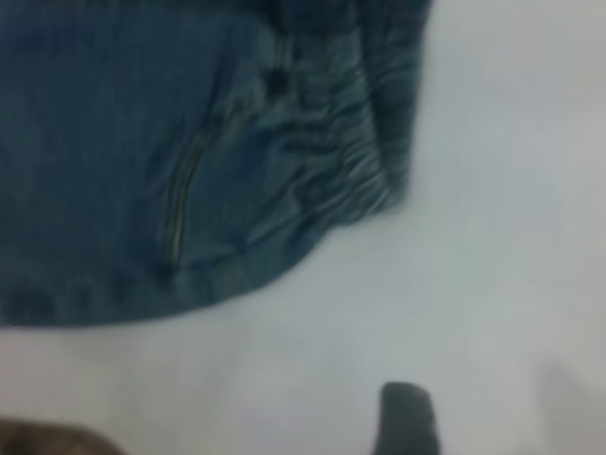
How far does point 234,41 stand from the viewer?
0.392m

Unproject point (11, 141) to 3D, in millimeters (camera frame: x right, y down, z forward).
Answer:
(-166, -49, 434)

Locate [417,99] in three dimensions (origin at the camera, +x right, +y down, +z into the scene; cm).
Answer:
(5.6, -6.3, 37.1)

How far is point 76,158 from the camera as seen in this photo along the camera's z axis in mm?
420

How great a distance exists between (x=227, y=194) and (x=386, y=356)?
11.5 centimetres

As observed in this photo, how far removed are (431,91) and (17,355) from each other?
26.5 centimetres

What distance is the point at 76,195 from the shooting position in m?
0.419

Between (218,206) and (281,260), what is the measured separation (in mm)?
44

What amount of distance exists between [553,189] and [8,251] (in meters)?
0.294

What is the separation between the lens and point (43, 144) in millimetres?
427

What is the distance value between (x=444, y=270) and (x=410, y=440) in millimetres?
261

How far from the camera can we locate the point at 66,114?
0.424 m

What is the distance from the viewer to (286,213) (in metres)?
0.379

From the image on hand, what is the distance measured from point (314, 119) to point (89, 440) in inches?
8.08

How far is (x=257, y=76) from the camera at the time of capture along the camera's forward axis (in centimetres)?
38.5

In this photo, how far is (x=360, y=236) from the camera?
0.372 m

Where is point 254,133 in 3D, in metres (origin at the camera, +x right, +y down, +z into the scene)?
(-0.025, -0.048, 0.386)

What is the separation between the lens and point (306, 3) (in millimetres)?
380
